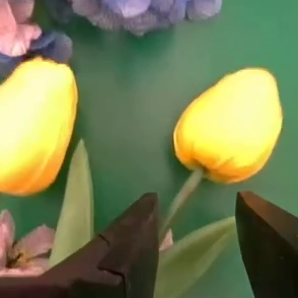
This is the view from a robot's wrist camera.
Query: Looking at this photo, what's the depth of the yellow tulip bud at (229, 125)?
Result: 119 millimeters
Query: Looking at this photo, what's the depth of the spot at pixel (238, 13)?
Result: 157 millimeters
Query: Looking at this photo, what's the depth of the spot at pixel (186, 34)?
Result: 151 millimeters
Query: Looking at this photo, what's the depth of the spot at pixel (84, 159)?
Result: 134 millimeters
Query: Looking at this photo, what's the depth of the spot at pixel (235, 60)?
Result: 153 millimeters
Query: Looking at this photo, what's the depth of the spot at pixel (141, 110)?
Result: 144 millimeters
